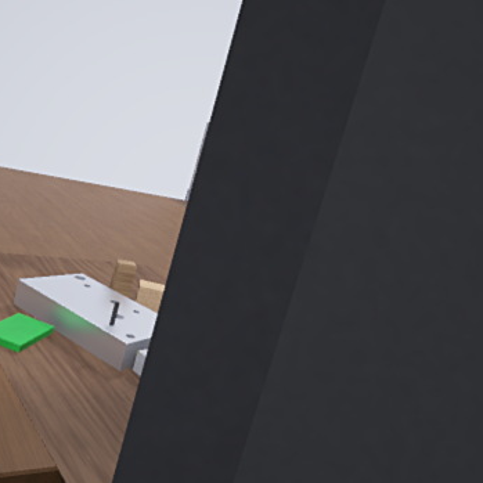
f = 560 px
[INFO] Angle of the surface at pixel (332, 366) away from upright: 0°
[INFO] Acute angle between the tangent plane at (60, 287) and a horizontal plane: 0°
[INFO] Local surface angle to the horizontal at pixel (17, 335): 1°
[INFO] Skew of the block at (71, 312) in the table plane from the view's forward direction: 62°
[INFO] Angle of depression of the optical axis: 10°
